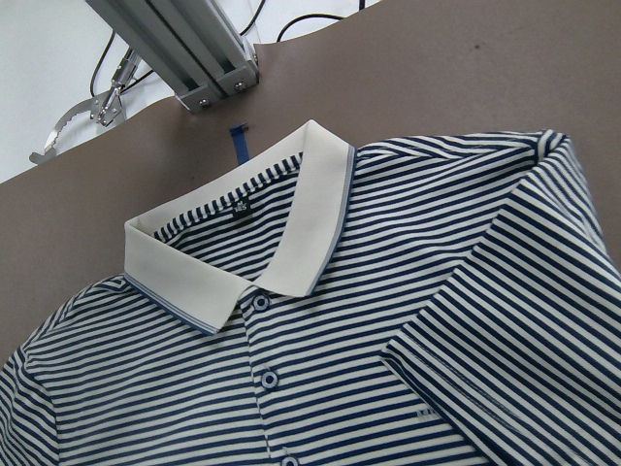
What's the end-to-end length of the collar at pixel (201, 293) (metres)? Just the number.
0.166
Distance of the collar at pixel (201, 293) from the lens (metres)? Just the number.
0.312
